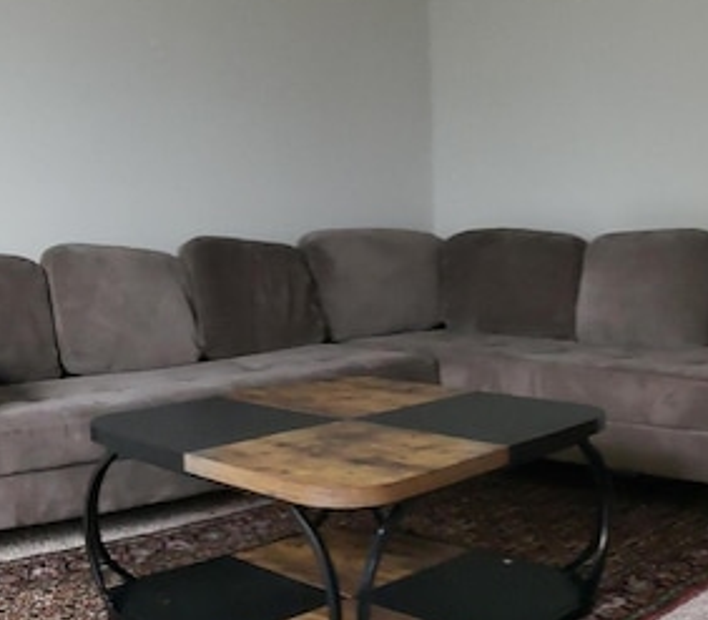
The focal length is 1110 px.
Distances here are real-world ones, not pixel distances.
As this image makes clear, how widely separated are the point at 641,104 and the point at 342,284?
143 centimetres

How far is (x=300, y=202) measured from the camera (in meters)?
4.91

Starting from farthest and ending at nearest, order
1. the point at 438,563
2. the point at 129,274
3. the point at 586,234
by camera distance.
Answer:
the point at 586,234
the point at 129,274
the point at 438,563

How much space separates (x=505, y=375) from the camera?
12.6 ft

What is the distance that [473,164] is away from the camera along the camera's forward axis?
5.19 m

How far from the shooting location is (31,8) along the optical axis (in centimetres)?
418

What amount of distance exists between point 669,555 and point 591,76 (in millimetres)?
2443

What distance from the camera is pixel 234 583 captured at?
2754mm

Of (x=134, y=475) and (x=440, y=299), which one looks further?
(x=440, y=299)

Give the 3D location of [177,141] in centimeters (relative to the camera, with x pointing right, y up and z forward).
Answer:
(-70, 67, 453)

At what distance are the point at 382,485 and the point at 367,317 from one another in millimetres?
2614

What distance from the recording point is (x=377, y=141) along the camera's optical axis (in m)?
5.17

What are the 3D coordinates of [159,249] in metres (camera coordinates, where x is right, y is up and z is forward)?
(-0.76, 0.24, 4.50)

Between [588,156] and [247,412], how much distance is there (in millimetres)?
2531

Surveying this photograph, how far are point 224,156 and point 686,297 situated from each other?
197 centimetres

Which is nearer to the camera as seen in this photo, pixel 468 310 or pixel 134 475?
pixel 134 475

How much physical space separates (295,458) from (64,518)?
1223 mm

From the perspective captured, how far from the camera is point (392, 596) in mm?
2603

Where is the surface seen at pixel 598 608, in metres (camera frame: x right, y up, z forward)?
(0.57, -0.69, 2.50)

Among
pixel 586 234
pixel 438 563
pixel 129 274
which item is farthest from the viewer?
pixel 586 234

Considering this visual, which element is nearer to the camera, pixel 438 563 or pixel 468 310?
pixel 438 563

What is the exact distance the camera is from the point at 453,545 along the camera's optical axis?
3012 millimetres

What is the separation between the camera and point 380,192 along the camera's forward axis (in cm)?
518
